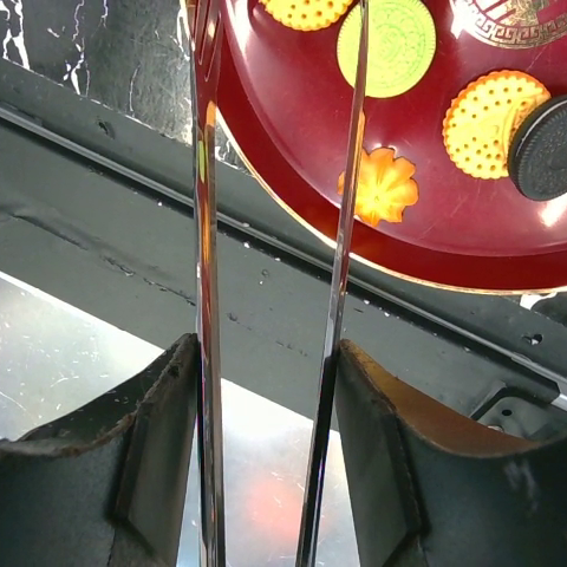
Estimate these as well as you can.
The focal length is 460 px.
Question: How far must the end effector move forward until its tips are level with the orange cookie at x=482, y=121? Use centimeters.
Answer: 11.8 cm

Question: Side offset from my fingertips to the gold emblem? Use centimeters.
Answer: right: 10.8 cm

Question: How far must the arm move sideways so the gripper is aligned with the red plate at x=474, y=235? Use centimeters.
Answer: right: 11.4 cm

Question: What forward distance along the tool axis separates the fingertips from the gold emblem? Use centimeters.
Answer: 13.9 cm

